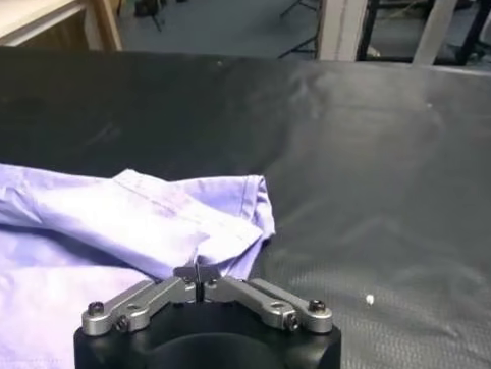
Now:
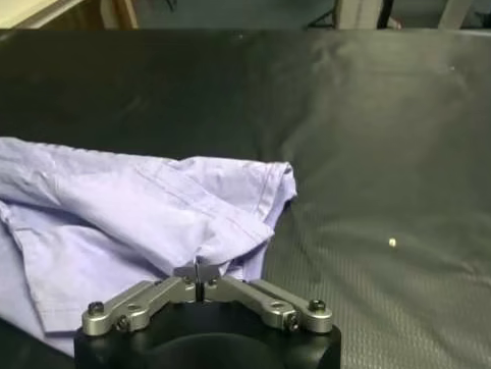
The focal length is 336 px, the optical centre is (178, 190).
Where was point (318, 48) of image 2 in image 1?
[296, 79]
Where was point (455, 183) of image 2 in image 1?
[436, 229]
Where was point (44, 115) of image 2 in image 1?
[10, 139]
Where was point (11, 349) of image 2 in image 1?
out of view
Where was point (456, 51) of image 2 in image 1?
[432, 87]
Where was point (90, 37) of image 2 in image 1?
[67, 57]
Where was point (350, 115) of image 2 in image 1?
[328, 150]
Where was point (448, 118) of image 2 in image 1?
[427, 157]
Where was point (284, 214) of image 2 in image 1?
[256, 260]
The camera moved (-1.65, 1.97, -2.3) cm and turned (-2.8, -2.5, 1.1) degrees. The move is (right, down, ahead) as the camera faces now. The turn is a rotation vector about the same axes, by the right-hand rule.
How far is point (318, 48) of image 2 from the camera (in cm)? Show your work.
In image 1: (296, 79)
Lens distortion: small
With the camera's turn undone = (296, 79) rotated by (2.8, 2.5, -1.1) degrees = (313, 56)
Parallax in y = 56 - 48 = 8 px, too small to triangulate
Estimated depth ~ 47.3 cm
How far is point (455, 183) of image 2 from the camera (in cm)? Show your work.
In image 1: (436, 229)
Lens distortion: small
With the camera's turn undone = (436, 229) rotated by (2.8, 2.5, -1.1) degrees = (460, 208)
Parallax in y = 208 - 183 = 25 px
Pixels from centre = 208 - 190 = 18 px
Depth = (focal length * move down - pixels from centre * move ahead) / parallax = (336 * 1.97 - 18 * (-2.3)) / 25 = (661.92 - (-41.4)) / 25 = 703.32 / 25 = 28.1 cm
